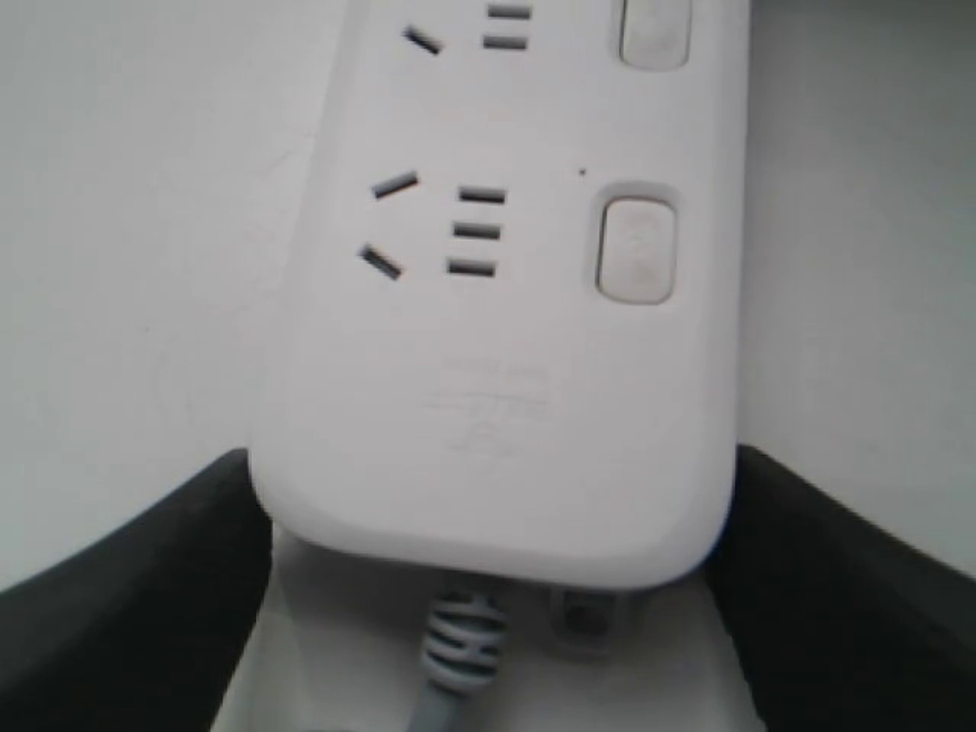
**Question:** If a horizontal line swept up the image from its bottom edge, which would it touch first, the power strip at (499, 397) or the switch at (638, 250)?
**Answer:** The power strip

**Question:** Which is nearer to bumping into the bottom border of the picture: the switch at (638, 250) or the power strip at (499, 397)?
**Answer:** The power strip

